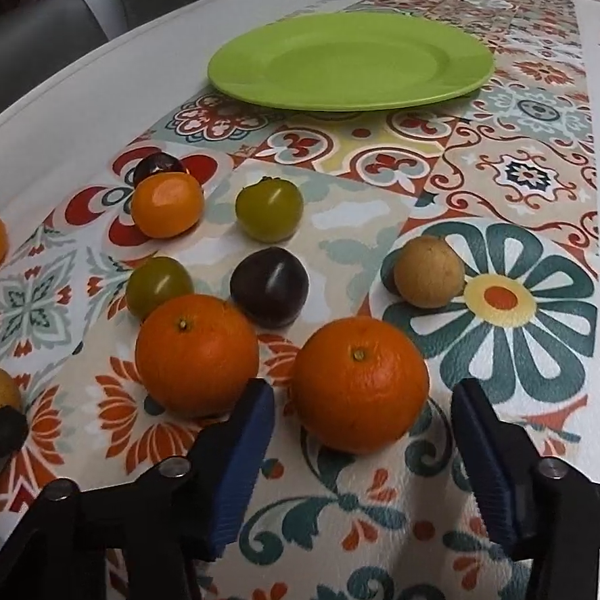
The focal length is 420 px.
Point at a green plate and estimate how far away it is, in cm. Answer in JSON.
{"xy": [362, 60], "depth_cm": 30.4}
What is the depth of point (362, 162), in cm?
21.7
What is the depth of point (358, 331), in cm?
11.3
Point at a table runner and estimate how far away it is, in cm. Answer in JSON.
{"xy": [365, 570], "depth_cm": 9.8}
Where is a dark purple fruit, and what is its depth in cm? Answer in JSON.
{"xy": [268, 286], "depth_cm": 13.9}
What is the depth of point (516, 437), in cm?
8.7
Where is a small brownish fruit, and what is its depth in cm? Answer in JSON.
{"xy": [429, 274], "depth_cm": 14.3}
